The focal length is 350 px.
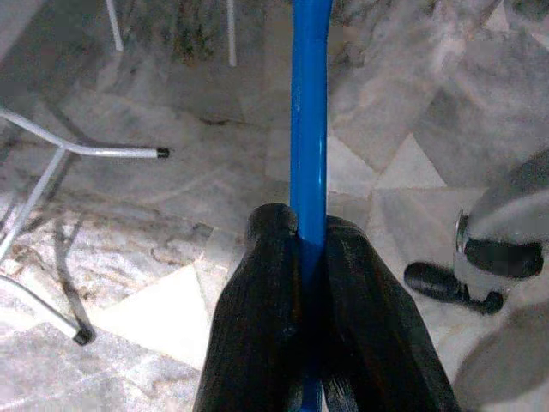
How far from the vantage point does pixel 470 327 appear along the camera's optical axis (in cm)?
71.3

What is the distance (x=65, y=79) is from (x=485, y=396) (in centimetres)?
133.6

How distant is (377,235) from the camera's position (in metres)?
0.79

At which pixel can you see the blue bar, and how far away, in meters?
(309, 129), 0.082 meters

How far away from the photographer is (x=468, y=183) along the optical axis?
2.786ft

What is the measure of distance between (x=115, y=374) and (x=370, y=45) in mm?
1064

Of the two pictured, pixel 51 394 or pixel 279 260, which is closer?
pixel 279 260

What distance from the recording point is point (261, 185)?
33.47 inches

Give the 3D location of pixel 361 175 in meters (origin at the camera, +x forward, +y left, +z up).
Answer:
(0.857, -0.207, 0.077)

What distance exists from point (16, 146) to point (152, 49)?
47.4 centimetres

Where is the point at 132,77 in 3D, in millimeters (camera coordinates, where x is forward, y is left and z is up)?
(1017, 428, 381)

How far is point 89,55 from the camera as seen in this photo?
3.509 ft

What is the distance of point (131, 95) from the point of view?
99.2 cm

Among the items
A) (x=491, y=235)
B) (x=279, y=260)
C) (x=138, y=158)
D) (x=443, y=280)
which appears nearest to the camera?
(x=279, y=260)

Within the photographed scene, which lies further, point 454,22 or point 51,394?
point 454,22

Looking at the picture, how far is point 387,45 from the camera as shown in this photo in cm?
101.2

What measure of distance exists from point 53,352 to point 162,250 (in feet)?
1.03

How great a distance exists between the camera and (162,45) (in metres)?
1.05
